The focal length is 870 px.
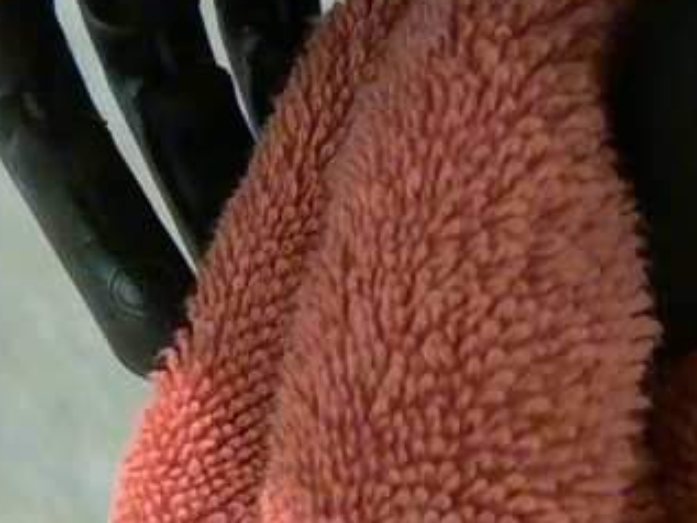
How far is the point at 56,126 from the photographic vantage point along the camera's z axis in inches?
5.32

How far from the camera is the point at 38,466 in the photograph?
18.28 inches

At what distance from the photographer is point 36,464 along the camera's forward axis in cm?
46.4

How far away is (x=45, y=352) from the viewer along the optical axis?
18.55 inches

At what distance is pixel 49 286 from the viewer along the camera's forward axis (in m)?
0.47

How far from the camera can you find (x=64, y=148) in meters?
0.14

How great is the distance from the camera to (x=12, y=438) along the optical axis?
0.46 metres
